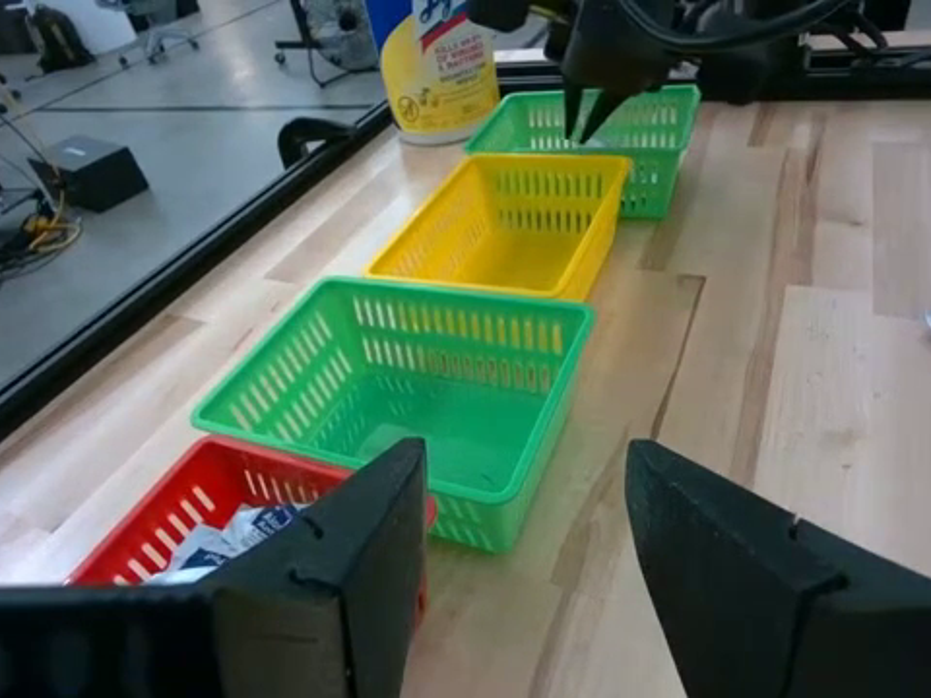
If we cropped this photo down to only its left half, would the part of the red plastic bin at <229, 474> still be in it?
A) no B) yes
Answer: B) yes
Starting from the middle of the photo, should the arm slide left or right to avoid the red plastic bin at <229, 474>?
A) left B) right
Answer: B) right
